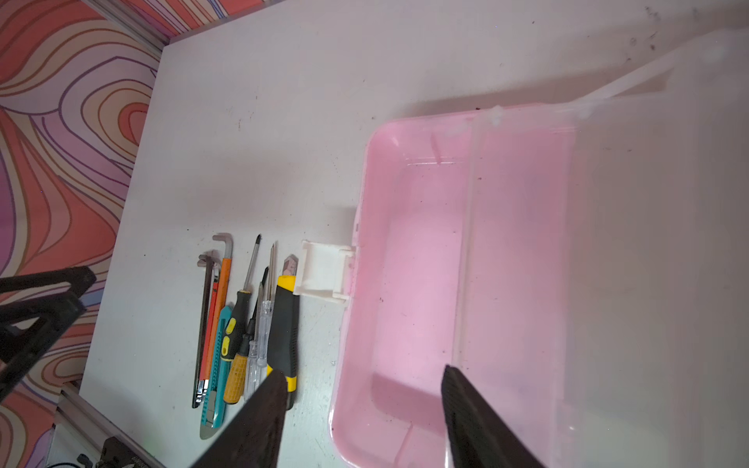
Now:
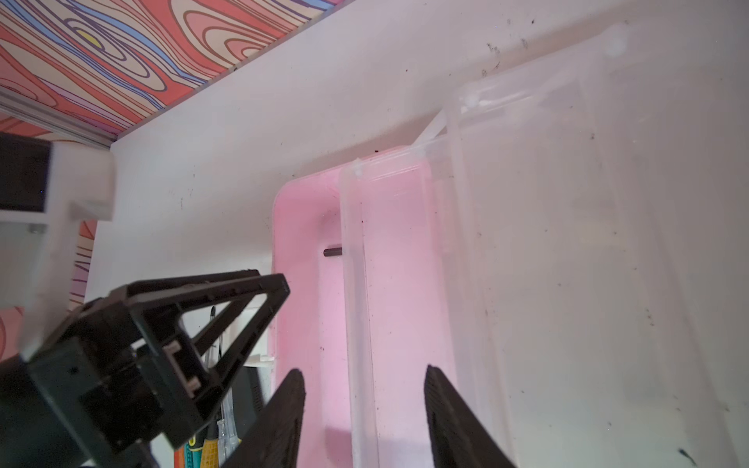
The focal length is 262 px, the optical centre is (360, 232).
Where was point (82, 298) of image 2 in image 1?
[122, 202]
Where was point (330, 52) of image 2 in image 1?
out of view
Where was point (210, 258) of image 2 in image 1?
[267, 187]
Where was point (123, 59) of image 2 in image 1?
out of view
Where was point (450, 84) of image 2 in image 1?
[587, 48]
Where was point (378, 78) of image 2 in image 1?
[495, 26]
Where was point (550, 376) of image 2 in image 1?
[637, 377]
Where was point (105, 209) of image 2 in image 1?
moved
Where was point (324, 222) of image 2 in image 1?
[404, 175]
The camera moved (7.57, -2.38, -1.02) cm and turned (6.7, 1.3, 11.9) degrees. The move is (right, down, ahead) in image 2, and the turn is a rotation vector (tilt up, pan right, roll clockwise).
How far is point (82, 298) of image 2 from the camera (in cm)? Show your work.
Same point in image 1: (122, 202)
Lens distortion: small
Corrected for the turn = (122, 202) rotated by (-6.7, -1.3, -11.9) degrees = (112, 284)
Disparity in x = 112 - 82 = 30 px
Pixels from centre = 112 - 360 = -248 px
Depth = (focal length * move right - pixels from centre * move ahead) / disparity = (262 * 7.57 - (-248) * (-1.02)) / 30 = (1983.34 - 252.96) / 30 = 1730.38 / 30 = 57.7 cm
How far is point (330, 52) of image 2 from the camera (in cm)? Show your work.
Same point in image 1: out of view, so can't triangulate
Estimated depth: about 36.7 cm
